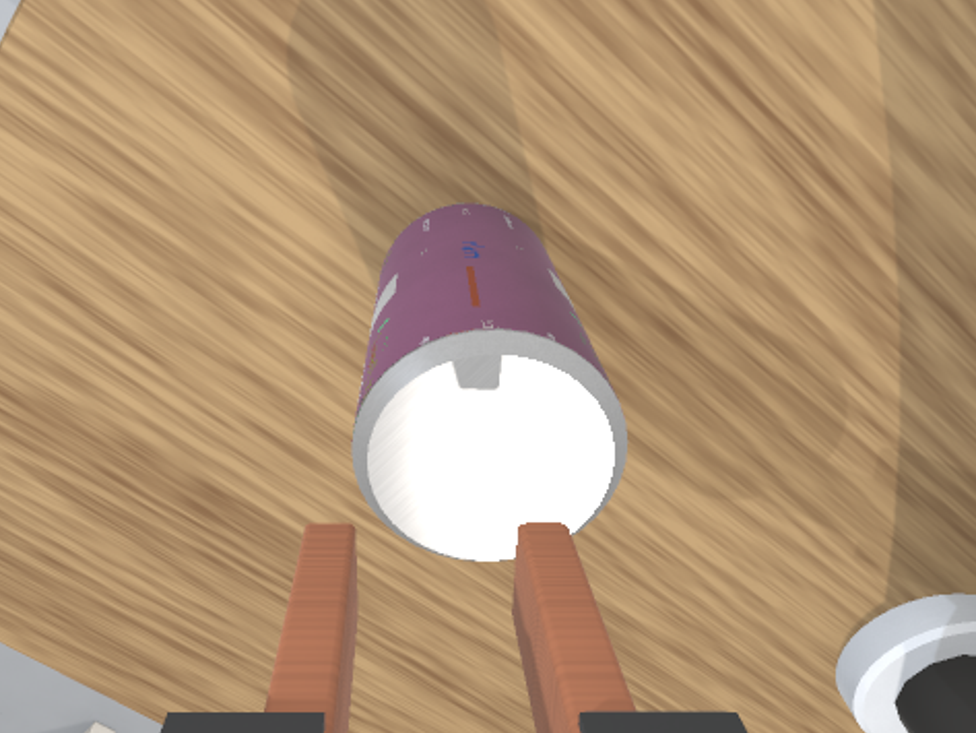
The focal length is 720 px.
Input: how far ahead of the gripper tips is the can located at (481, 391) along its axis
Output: 3.6 cm or so.
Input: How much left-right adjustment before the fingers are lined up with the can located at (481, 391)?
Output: Around 1.2 cm right.
